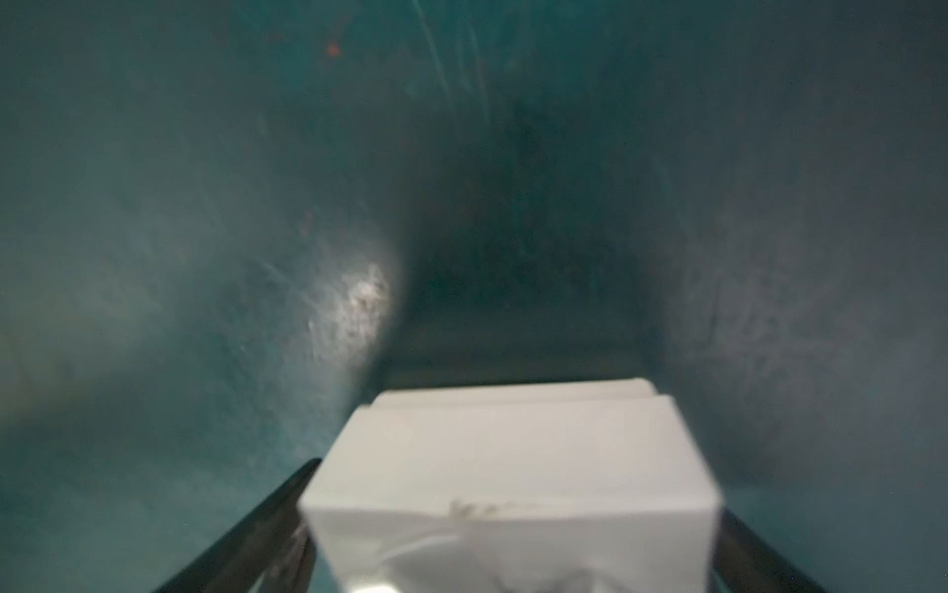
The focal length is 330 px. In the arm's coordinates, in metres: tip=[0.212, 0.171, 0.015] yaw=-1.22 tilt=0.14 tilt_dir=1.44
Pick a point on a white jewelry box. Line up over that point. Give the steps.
White jewelry box: at (512, 462)
Where the gripper would land: (488, 460)
Error right in the picture: about 0.008 m
Error up in the picture: about 0.027 m
Picture right, in the arm's axes = (cos(yaw), sin(yaw)) = (cos(-1.22), sin(-1.22)) = (0.344, -0.939)
Picture up, in the arm's axes = (-sin(yaw), cos(yaw)) = (0.939, 0.344)
Move = error right * picture right + error up * picture up = 0.008 * (0.344, -0.939) + 0.027 * (0.939, 0.344) = (0.028, 0.002) m
New position = tip + move = (0.212, 0.171) + (0.028, 0.002) = (0.240, 0.173) m
Length of the move = sqrt(0.028^2 + 0.002^2) = 0.028 m
Lined up already (within 0.02 m)? 0.028 >= 0.02, so no
